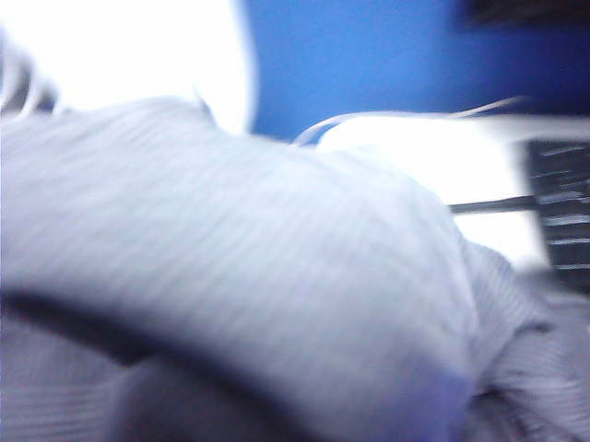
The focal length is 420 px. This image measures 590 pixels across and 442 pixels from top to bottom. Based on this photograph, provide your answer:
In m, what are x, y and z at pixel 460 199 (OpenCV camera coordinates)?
(0.122, -0.018, 0.324)

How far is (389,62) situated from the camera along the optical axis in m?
0.376

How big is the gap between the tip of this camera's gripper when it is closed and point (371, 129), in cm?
34.4

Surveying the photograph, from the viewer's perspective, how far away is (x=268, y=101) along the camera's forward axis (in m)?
0.434

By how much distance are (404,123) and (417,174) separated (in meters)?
0.078

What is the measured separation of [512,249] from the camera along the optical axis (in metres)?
0.282

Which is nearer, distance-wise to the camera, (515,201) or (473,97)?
(515,201)

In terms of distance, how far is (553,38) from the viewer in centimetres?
33.4

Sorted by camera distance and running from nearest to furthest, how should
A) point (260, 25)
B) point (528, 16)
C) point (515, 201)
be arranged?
point (528, 16), point (515, 201), point (260, 25)

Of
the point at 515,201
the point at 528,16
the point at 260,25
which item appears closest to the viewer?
the point at 528,16

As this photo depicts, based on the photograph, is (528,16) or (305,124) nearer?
(528,16)

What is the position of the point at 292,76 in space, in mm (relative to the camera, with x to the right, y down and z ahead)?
(-10, -142, 410)

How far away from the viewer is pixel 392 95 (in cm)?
39.8

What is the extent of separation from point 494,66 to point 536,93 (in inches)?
1.83

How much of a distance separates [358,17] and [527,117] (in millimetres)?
178

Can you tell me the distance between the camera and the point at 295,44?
38.6 cm

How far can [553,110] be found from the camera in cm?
37.6

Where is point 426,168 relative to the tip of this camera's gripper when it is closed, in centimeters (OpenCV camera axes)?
(11.4, -8.4, 26.1)

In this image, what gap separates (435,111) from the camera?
400 millimetres

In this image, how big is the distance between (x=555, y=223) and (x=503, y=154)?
97 mm

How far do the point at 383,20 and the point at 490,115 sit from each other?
0.438 feet

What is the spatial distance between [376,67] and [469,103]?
0.092 meters

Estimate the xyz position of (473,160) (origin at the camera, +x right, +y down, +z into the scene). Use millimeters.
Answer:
(144, -52, 354)

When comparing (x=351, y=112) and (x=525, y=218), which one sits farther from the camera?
(x=351, y=112)

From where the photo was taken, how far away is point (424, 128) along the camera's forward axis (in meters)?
0.396
